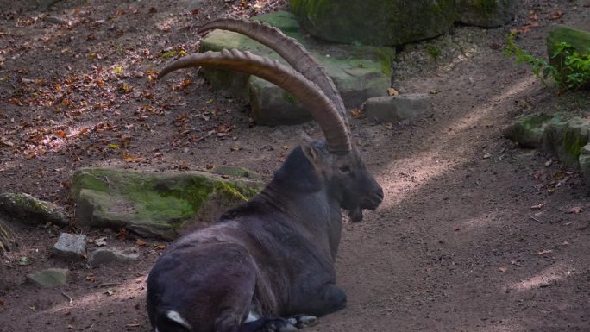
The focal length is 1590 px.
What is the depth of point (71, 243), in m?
18.09
